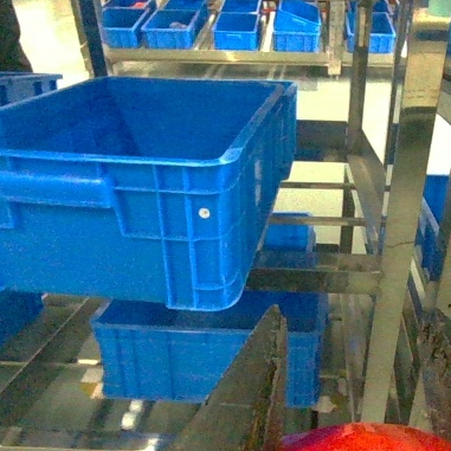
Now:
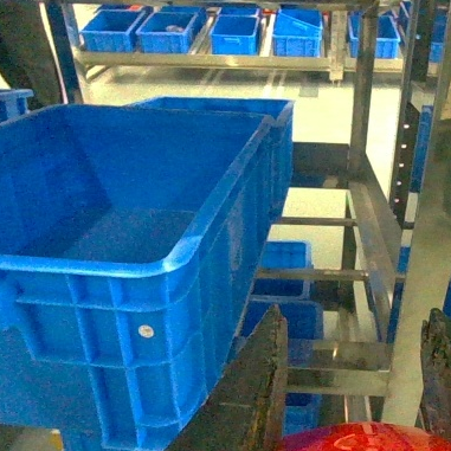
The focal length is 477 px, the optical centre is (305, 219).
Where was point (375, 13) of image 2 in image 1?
[370, 2]
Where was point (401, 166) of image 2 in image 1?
[393, 142]
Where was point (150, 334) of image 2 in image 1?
[207, 215]
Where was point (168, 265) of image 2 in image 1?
[223, 160]
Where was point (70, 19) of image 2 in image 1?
[98, 11]
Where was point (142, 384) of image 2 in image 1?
[199, 255]
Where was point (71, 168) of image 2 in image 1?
[112, 132]
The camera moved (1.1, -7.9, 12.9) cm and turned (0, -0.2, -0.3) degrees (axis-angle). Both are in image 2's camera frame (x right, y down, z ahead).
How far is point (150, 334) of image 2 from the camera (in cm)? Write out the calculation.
Same point in image 1: (207, 215)
Lens distortion: small
With the camera's turn undone = (207, 215) rotated by (0, 0.2, 0.3) degrees = (209, 214)
Parallax in y = 214 − 334 = -120 px
Pixels from centre = 214 − 219 = -5 px
Depth = (focal length × move down − pixels from centre × move ahead) ÷ parallax = (477 × (-7.9) − (-5) × 12.9) ÷ (-120) = (-3768.3 − (-64.5)) ÷ (-120) = -3703.8 ÷ (-120) = 30.9 cm
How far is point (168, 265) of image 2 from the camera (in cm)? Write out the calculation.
Same point in image 1: (223, 160)
Lens distortion: small
With the camera's turn undone = (223, 160) rotated by (0, 0.2, 0.3) degrees = (225, 160)
Parallax in y = 160 − 265 = -105 px
Pixels from centre = 160 − 219 = -59 px
Depth = (focal length × move down − pixels from centre × move ahead) ÷ parallax = (477 × (-7.9) − (-59) × 12.9) ÷ (-105) = (-3768.3 − (-761.1)) ÷ (-105) = -3007.2 ÷ (-105) = 28.6 cm
